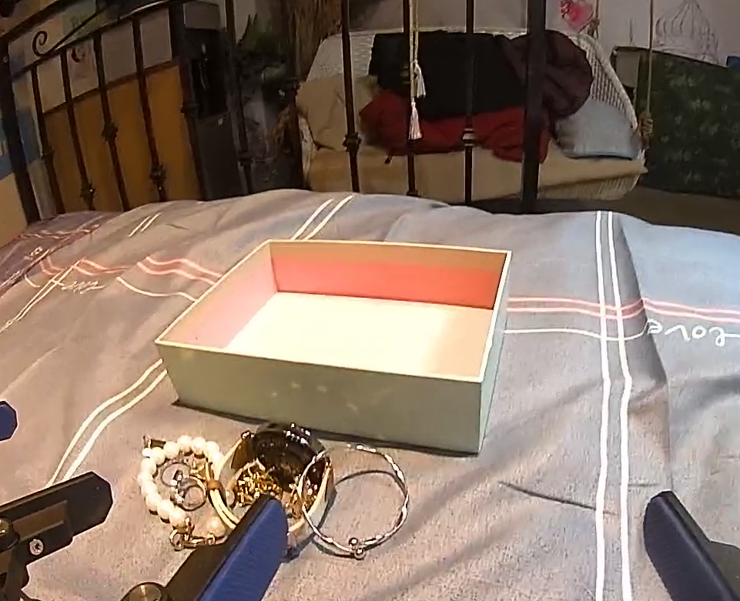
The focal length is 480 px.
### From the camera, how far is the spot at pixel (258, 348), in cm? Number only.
33.9

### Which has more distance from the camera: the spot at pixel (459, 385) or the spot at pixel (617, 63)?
spot at pixel (617, 63)

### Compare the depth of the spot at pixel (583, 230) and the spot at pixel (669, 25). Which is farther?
spot at pixel (669, 25)

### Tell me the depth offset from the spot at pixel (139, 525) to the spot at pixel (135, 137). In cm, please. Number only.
73.0

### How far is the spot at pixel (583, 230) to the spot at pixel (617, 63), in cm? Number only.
210.2

